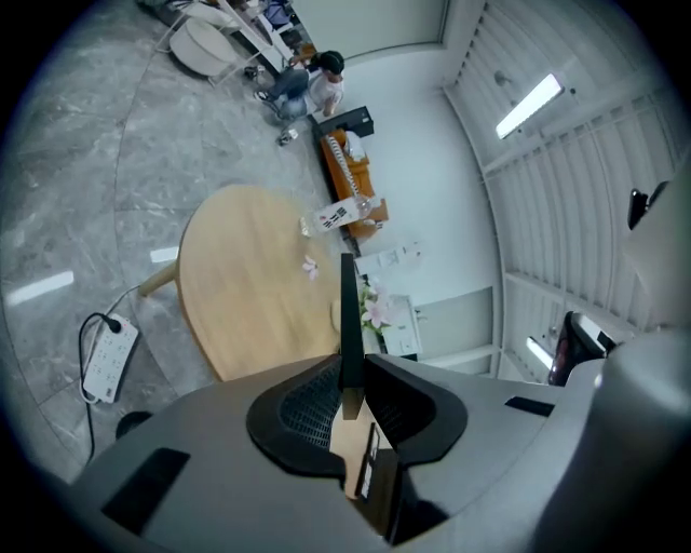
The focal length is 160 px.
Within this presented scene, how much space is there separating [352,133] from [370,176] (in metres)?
0.82

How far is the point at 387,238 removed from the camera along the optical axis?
2.93 m

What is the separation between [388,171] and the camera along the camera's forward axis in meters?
2.63

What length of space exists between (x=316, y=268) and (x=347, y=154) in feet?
9.14

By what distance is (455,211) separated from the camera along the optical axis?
2.55 meters

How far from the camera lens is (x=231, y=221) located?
8.64 inches

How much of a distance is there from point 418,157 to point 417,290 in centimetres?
250.6

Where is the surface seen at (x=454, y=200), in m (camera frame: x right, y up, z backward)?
(1.889, 1.377, -2.506)

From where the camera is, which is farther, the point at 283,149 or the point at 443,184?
the point at 443,184

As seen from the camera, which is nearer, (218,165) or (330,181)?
(218,165)

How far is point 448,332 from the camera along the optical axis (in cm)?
319.4

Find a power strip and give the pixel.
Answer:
[109,358]

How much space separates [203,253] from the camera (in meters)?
0.17

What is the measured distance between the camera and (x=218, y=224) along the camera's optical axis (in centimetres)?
19.6

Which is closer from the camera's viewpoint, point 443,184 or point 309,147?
point 309,147

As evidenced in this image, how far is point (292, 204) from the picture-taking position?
418 millimetres

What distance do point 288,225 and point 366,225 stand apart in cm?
216.2

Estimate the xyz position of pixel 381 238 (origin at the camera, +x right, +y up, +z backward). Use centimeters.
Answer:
(59.8, 71.0, -295.0)
